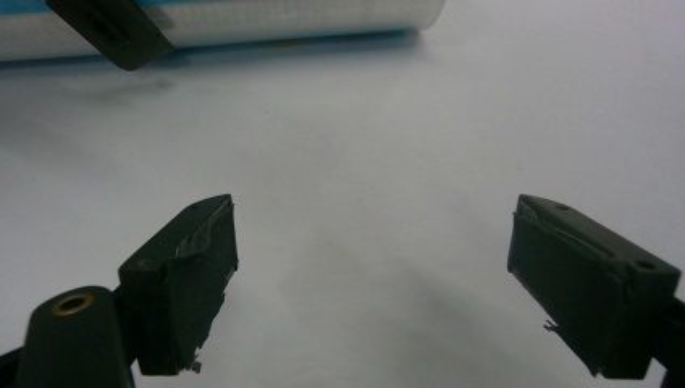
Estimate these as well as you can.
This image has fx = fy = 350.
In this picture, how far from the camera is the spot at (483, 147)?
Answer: 16.0 centimeters
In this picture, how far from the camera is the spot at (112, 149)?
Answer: 14.6 centimeters
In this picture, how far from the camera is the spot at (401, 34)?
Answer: 19.8 centimeters
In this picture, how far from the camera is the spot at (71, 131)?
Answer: 15.0 centimeters
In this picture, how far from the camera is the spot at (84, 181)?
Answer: 13.8 centimeters
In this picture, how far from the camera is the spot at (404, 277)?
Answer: 12.6 centimeters
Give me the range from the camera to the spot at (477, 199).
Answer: 14.6 centimeters
